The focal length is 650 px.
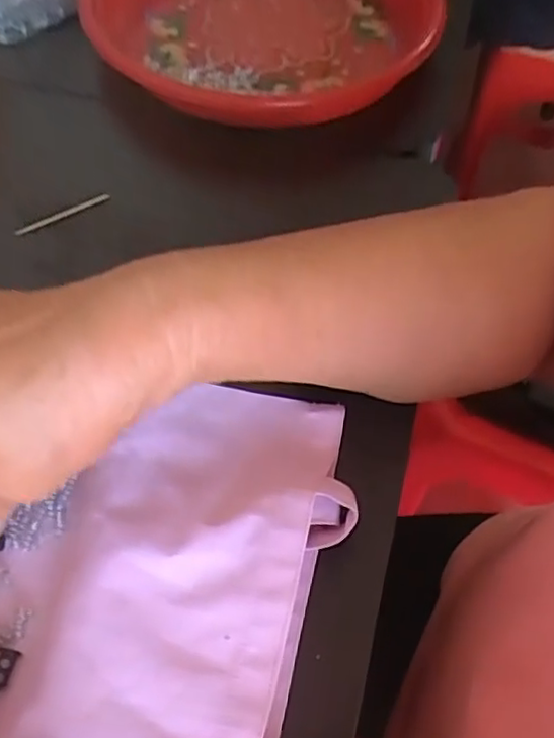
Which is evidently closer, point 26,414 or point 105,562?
point 26,414

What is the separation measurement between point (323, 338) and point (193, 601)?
11.9 cm

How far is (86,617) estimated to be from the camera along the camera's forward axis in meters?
0.253

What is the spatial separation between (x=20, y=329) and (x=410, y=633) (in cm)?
39.6

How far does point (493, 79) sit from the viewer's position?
1154 millimetres

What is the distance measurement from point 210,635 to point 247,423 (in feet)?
0.355

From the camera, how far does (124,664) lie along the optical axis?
0.785ft

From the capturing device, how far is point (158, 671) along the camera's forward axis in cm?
23.7

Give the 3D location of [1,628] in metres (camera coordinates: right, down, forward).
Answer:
(-0.115, 0.110, 0.265)

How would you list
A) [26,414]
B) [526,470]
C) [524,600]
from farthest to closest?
[526,470], [524,600], [26,414]

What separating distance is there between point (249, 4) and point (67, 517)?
0.413m

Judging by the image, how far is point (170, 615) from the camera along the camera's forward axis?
252 mm

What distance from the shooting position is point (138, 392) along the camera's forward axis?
240mm

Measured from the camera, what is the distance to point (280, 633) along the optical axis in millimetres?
245

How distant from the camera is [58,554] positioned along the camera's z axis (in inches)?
11.14

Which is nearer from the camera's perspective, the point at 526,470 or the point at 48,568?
the point at 48,568

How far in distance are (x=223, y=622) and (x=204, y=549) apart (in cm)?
3.2

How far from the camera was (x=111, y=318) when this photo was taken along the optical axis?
238mm

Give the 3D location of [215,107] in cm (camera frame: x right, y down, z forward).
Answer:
(-3.5, -14.9, 45.6)

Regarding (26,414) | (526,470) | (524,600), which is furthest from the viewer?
(526,470)

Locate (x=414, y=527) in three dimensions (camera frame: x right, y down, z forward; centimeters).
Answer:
(11.5, 13.5, 52.1)

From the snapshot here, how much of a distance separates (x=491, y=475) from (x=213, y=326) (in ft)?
1.602
